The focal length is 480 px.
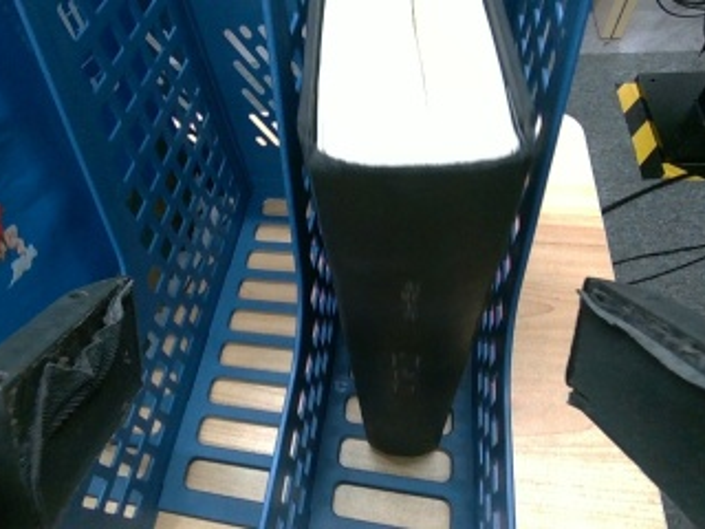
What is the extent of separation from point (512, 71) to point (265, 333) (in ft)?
0.77

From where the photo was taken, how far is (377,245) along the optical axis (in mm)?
101

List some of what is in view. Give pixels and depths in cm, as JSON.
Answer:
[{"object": "blue file rack", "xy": [208, 254], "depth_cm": 29.2}, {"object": "black book", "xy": [410, 298], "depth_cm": 11.6}]

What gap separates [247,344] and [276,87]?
19.1cm

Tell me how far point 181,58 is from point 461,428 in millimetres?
247

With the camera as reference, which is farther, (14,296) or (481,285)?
(14,296)

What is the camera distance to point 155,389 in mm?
241

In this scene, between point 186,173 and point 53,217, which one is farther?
point 186,173

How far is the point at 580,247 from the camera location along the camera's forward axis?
1.057ft

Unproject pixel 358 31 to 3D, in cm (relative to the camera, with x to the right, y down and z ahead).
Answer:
(0.1, -5.2, 10.7)

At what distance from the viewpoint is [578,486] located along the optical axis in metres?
0.25

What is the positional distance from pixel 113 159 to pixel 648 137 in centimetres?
130.7

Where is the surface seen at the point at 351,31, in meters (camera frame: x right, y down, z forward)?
(0.000, -0.052, 0.107)

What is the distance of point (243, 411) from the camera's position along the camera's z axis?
0.27 metres

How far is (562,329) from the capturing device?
292 millimetres

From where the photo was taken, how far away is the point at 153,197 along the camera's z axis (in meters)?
0.22

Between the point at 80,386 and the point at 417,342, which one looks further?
the point at 417,342

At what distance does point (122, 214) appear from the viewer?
20.0cm
